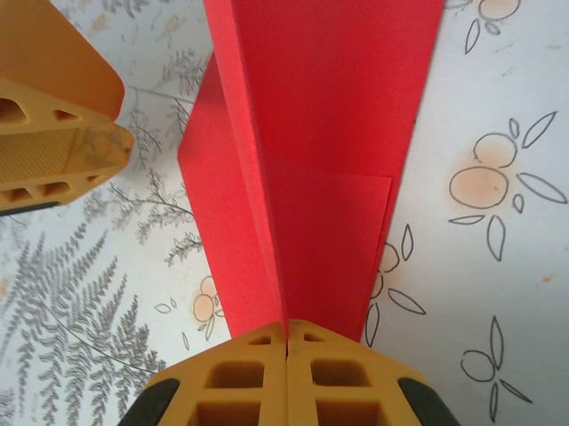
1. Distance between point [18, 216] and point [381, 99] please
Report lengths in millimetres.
252
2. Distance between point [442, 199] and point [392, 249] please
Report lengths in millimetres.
18
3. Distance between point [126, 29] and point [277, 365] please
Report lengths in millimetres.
224
